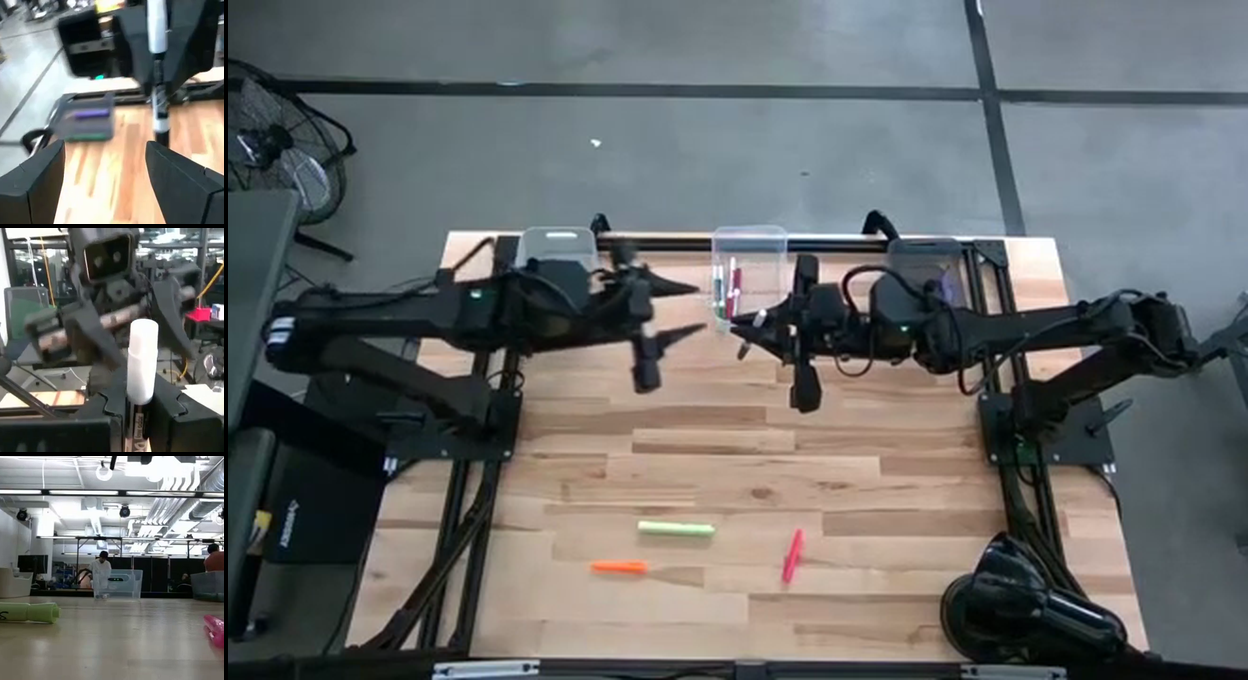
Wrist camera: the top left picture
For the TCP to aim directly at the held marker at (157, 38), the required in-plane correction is 1.2 inches right and 2.3 inches up.
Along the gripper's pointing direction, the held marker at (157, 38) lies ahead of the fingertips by 1.4 inches.
